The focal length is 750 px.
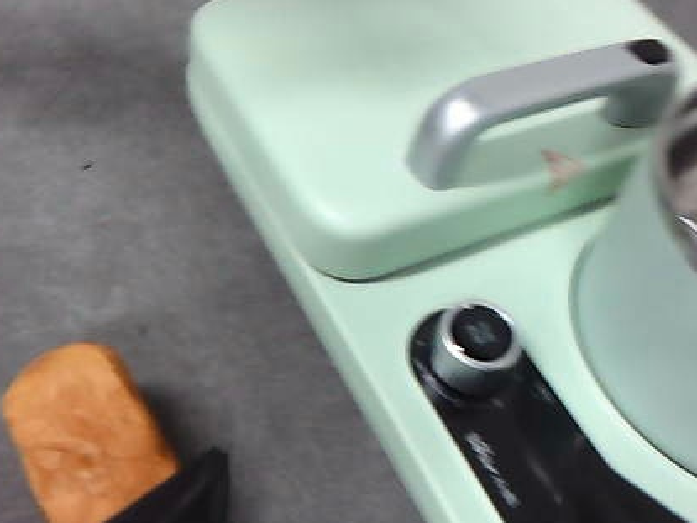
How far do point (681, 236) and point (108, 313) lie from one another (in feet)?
0.832

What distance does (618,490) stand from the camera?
10.1 centimetres

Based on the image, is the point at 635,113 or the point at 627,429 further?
the point at 635,113

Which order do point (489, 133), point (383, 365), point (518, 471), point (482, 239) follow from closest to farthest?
point (518, 471) < point (383, 365) < point (489, 133) < point (482, 239)

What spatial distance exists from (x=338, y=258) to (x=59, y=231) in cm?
16.1

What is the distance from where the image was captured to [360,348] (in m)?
0.304

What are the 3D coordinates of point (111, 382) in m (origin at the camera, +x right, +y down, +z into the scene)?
(-0.089, 0.046, 0.290)

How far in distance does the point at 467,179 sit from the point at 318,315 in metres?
0.086

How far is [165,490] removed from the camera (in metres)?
0.106

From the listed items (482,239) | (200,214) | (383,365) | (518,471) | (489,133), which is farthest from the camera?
(200,214)

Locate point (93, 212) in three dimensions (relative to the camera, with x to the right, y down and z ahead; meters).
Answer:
(-0.131, -0.025, 0.400)

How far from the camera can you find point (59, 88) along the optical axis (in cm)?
45.3

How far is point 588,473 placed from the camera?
0.348 ft

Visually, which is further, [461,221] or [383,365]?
[461,221]

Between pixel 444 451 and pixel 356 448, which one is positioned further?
pixel 356 448

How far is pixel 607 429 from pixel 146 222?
0.248 metres

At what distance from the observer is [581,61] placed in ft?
1.061

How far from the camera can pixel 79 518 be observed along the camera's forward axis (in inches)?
10.24

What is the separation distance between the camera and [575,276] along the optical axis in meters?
0.338

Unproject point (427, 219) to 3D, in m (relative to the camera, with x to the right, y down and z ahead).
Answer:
(0.033, -0.017, 0.313)

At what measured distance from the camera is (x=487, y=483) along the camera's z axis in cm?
27.4

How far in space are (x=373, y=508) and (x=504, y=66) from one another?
0.221 m

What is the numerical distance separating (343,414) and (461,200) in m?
0.112
